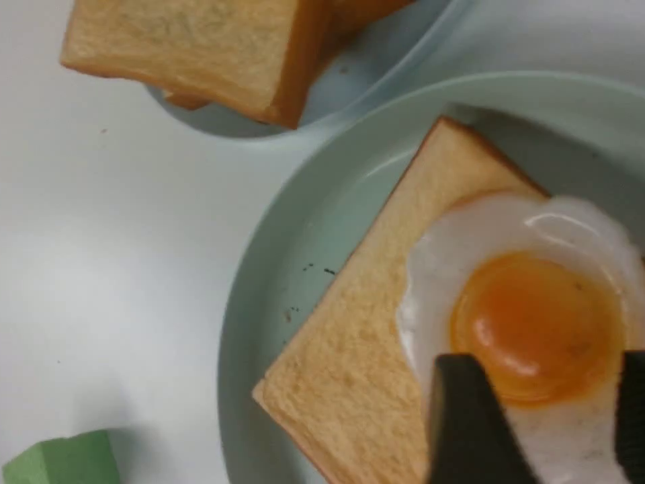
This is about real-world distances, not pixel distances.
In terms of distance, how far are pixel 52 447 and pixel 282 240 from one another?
0.470ft

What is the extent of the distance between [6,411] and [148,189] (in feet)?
0.538

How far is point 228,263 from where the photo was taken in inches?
9.93

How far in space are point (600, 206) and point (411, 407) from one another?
7.8 centimetres

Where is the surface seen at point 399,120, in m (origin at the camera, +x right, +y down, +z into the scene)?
(0.025, -0.039, 0.197)

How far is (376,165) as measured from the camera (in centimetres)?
21.0

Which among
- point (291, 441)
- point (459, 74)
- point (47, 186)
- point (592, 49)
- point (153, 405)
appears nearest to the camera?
point (592, 49)

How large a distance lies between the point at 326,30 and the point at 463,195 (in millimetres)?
68

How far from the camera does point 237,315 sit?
8.80 inches

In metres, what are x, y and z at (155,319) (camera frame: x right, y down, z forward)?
(-0.076, 0.035, 0.275)

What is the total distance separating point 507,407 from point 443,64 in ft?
0.362

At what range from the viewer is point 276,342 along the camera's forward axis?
0.228 metres

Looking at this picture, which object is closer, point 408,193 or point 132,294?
point 408,193

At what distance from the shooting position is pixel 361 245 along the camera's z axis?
0.195 metres

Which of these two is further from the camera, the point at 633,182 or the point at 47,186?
the point at 47,186

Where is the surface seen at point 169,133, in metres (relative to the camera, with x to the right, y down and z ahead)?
(-0.070, -0.050, 0.278)

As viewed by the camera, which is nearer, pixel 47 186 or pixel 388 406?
pixel 388 406

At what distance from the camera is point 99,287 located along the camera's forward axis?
0.982 ft

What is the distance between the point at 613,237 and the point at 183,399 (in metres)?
0.185

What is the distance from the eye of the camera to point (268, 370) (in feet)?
0.695

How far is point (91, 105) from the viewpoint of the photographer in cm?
31.3

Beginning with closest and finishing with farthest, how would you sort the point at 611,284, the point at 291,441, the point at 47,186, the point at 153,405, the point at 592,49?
the point at 611,284 → the point at 592,49 → the point at 291,441 → the point at 153,405 → the point at 47,186

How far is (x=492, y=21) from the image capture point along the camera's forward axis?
195mm
